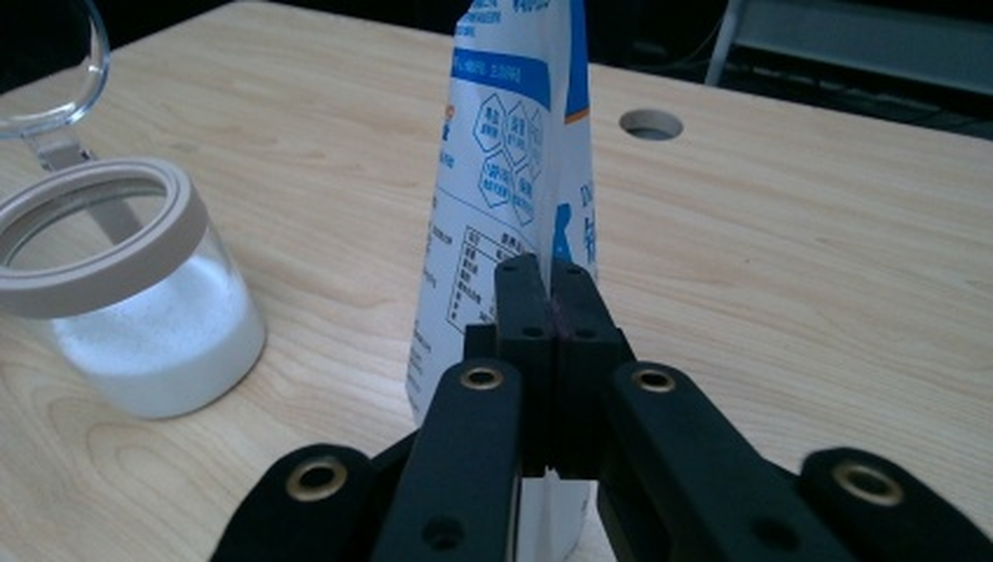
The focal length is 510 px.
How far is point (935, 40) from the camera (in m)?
1.196
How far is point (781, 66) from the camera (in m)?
1.452
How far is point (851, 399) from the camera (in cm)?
23.2
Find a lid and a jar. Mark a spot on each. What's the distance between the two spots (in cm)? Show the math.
Lid: pixel (50, 289), depth ≈ 16.9 cm
Jar: pixel (122, 286), depth ≈ 18.0 cm
Offset in the image plane ≈ 1.6 cm
Depth offset = 18.0 - 16.9 = 1.1 cm
Straight-line distance = √(offset in the image plane² + depth offset²) = √(1.6² + 1.1²) = 1.9 cm
